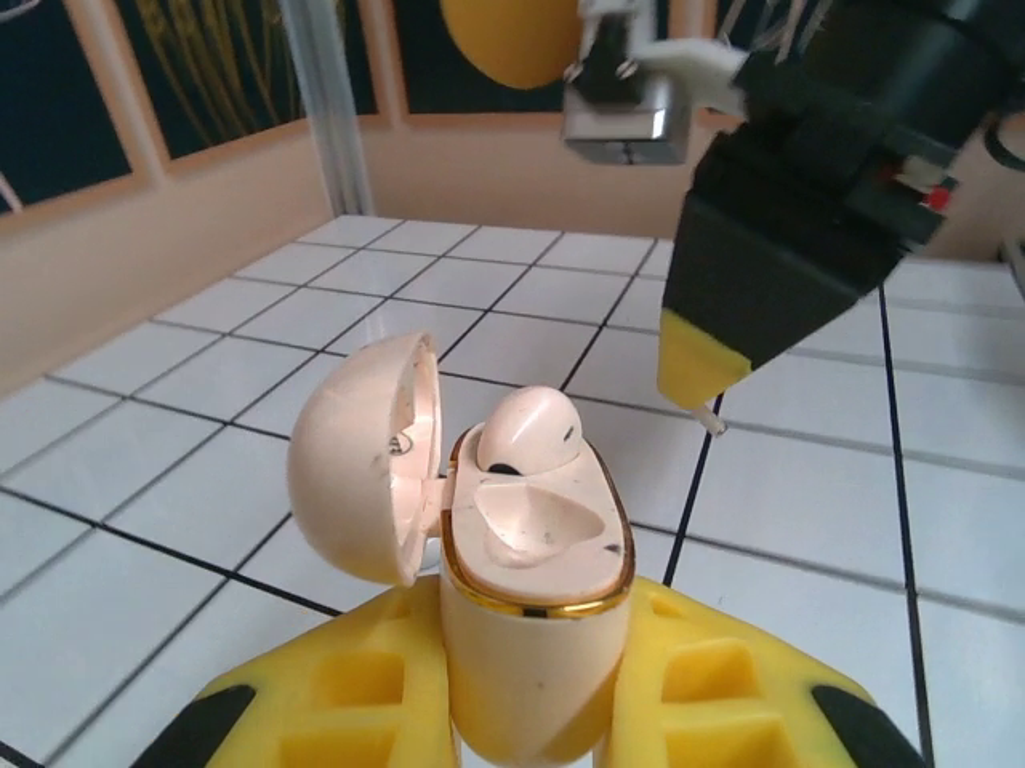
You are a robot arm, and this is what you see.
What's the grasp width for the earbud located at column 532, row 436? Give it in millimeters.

14 millimeters

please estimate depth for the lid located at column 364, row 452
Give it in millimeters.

65 millimeters

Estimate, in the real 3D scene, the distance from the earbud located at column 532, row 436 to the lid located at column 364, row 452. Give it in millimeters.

28 millimeters

